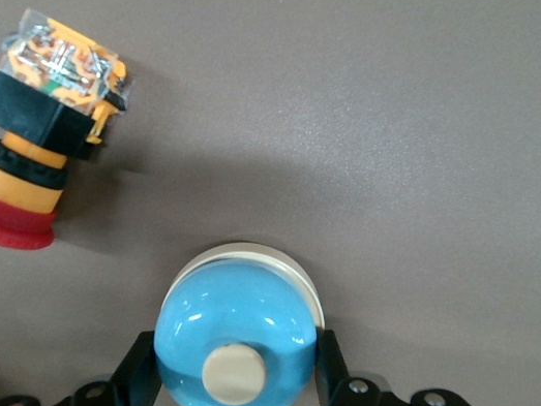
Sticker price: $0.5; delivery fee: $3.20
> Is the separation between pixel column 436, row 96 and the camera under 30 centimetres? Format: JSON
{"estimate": true}
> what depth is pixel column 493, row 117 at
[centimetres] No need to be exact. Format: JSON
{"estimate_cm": 17}
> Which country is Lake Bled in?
Slovenia
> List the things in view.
Blue dome with cream button, yellow-black-red object, black gripper fingers, grey surface
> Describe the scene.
A shiny blue dome with a cream button and rim sits between two black gripper fingers on a plain grey surface. At the upper left is a yellow, black and red object with a clear part at its top, partly cut off by the edge of the photo.
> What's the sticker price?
$0.5
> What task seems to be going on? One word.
Grasping
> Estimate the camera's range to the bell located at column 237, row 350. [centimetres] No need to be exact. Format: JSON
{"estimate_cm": 12}
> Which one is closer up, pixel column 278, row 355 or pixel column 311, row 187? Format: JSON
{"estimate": "pixel column 278, row 355"}
